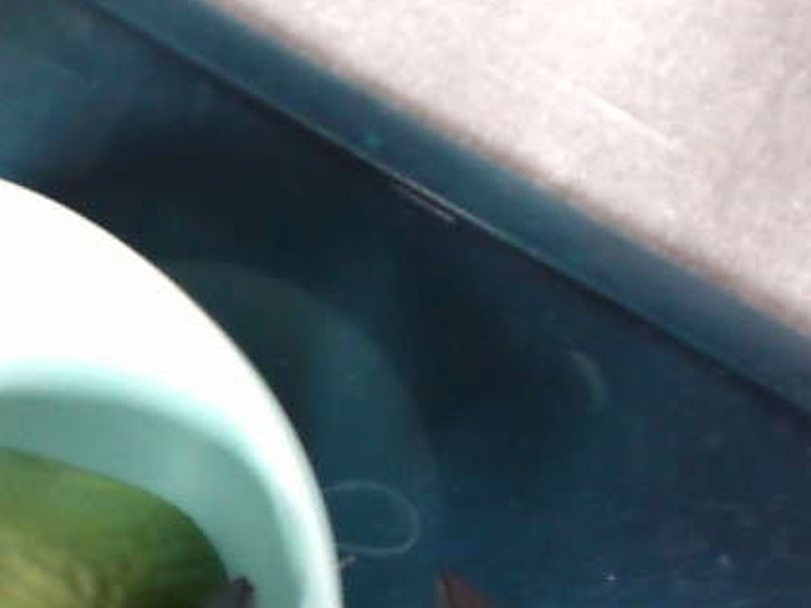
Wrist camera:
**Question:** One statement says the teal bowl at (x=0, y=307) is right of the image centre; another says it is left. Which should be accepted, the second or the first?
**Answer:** the second

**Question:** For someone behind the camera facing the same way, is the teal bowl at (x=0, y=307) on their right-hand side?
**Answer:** no

